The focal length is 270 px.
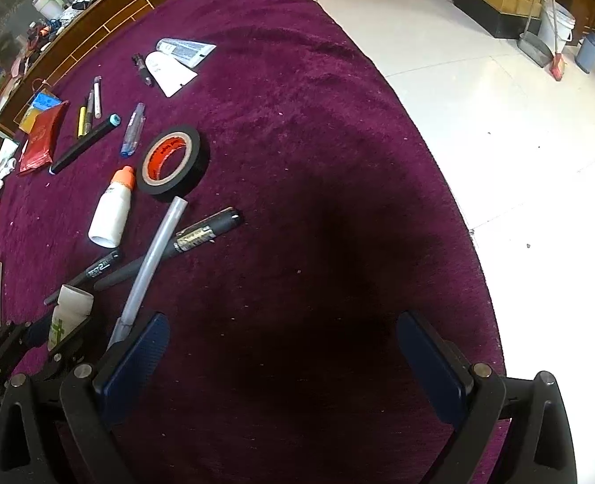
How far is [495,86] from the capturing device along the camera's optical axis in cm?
57.7

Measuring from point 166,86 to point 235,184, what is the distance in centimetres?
16.9

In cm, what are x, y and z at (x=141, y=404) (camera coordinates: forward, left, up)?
(14.5, 10.8, -11.7)

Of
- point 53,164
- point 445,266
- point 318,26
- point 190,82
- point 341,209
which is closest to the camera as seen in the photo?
point 445,266

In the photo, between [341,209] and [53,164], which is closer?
[341,209]

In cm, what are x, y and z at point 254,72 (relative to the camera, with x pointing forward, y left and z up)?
(20.4, 3.5, 14.8)

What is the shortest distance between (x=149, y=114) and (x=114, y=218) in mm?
127

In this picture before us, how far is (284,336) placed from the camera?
0.14 meters

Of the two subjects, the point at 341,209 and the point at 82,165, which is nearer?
the point at 341,209

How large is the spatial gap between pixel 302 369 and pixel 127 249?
156 millimetres

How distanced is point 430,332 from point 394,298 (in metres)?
0.04

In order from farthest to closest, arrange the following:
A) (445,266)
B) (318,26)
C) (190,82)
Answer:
(190,82)
(318,26)
(445,266)

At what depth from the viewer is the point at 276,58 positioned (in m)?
0.20

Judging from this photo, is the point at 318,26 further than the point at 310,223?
Yes

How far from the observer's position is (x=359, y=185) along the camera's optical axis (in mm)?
148

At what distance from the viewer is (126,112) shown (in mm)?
244

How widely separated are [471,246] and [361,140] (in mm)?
89

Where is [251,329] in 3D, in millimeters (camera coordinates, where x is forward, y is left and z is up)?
(143, 25, -48)

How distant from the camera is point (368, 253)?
13.8 centimetres

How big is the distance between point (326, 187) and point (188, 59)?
0.761 ft

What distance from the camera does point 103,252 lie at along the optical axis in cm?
19.1

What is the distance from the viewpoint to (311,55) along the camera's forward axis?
0.607 feet

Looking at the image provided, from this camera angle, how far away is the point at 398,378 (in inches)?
4.65
